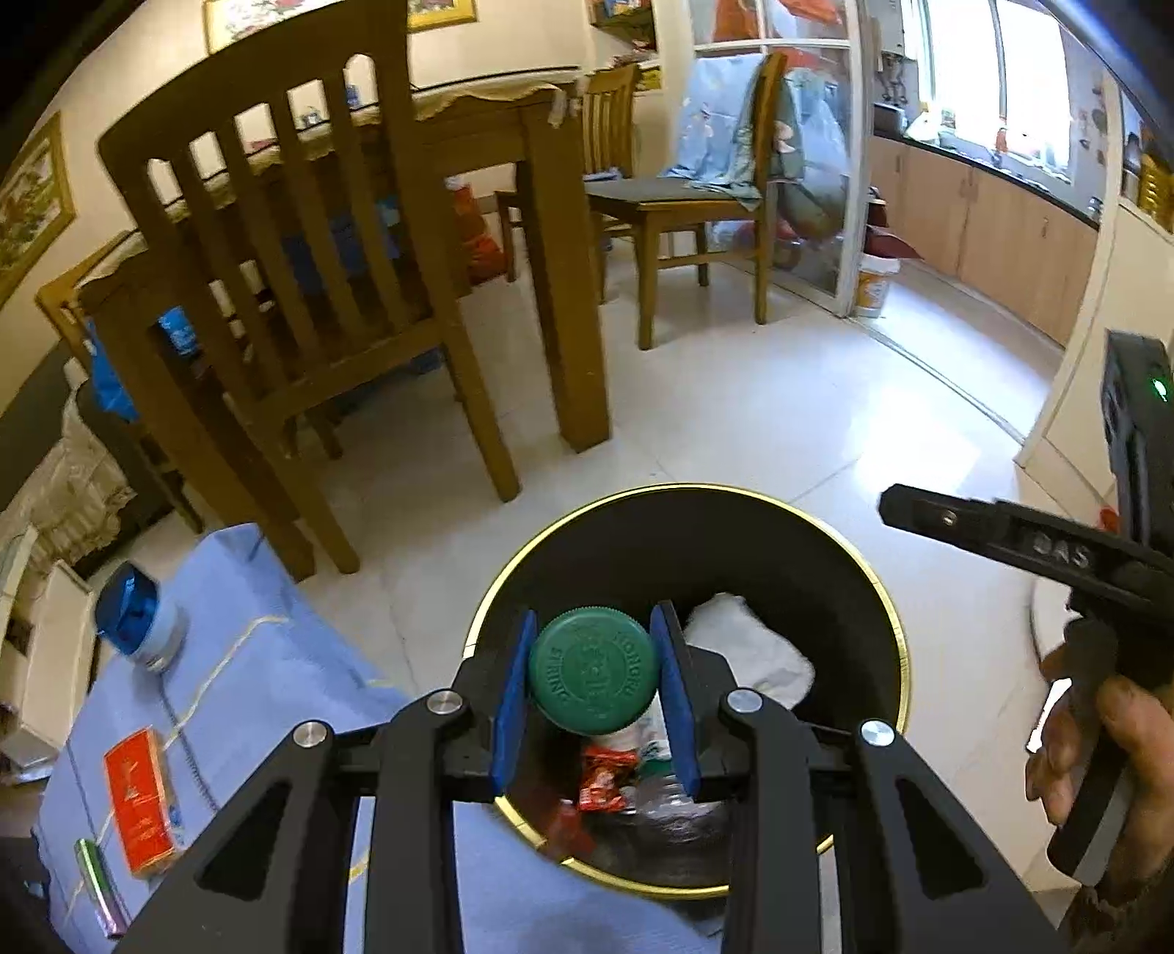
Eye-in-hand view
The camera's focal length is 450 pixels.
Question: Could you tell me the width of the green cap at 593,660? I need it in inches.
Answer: Around 1.1 in, I'd say.

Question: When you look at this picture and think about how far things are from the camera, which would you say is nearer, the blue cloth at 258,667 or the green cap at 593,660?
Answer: The green cap, by the look of it.

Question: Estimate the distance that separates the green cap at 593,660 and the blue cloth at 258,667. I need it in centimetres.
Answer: I get 21.9 cm.

